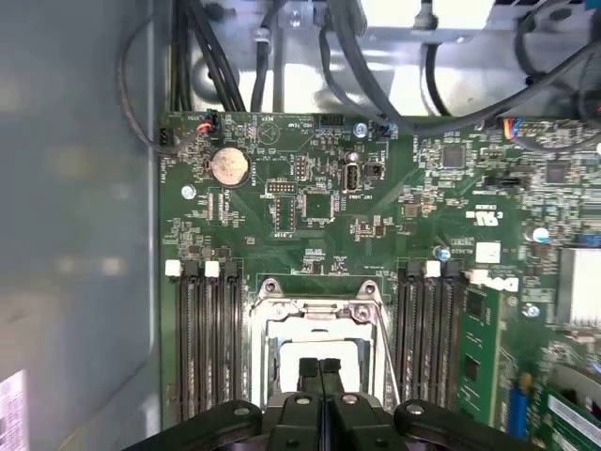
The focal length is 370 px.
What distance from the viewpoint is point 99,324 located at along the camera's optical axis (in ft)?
0.501

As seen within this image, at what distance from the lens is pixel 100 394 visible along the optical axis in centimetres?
15.5

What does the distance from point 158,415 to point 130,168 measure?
0.142 meters

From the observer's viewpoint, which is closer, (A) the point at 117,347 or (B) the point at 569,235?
(A) the point at 117,347

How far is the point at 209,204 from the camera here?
20.8 centimetres

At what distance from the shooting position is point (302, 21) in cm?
21.2

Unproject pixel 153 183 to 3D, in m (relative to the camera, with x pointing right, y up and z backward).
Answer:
(-0.079, 0.025, -0.204)

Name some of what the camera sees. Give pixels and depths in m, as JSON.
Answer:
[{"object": "cover", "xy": [315, 309], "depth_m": 0.205}]

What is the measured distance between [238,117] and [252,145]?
17 mm

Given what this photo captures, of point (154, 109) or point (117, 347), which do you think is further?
point (154, 109)

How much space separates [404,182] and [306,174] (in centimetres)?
5.4

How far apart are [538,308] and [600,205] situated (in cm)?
6.7

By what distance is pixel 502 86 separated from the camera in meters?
0.216

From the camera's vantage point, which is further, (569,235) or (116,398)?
(569,235)

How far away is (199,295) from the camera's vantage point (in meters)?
0.209

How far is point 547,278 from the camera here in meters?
0.210

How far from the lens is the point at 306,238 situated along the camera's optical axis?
0.685ft

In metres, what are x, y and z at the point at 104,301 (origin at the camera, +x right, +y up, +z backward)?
(-0.082, -0.030, -0.157)
